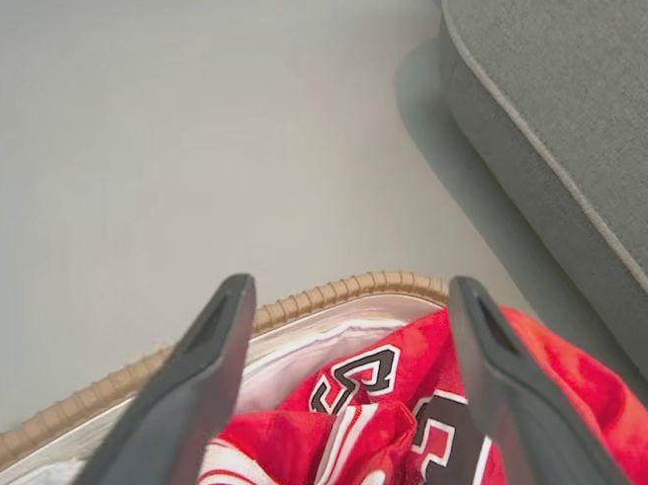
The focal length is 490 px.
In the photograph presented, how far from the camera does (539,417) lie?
0.074m

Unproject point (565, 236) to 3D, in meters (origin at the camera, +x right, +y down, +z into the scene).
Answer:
(0.195, -0.005, 0.383)

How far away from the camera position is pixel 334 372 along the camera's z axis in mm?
244

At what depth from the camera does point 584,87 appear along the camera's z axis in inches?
12.48

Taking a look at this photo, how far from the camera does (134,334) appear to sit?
0.321 m

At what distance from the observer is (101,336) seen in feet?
1.030

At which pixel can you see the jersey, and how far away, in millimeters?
[398, 440], 217 millimeters

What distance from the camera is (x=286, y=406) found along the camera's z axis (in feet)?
0.821

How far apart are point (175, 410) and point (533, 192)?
37.7 cm

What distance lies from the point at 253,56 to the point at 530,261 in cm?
32.6

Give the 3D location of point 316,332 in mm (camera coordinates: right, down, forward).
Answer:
(-3, 45, 240)

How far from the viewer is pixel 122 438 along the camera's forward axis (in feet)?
0.221

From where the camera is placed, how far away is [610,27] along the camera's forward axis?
29.2cm

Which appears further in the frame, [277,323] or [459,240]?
[459,240]

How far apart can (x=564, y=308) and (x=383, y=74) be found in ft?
0.968

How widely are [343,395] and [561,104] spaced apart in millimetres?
250

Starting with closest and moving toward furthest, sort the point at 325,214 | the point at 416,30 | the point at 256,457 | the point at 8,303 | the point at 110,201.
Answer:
the point at 256,457
the point at 8,303
the point at 110,201
the point at 325,214
the point at 416,30

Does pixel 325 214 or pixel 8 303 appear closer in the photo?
pixel 8 303
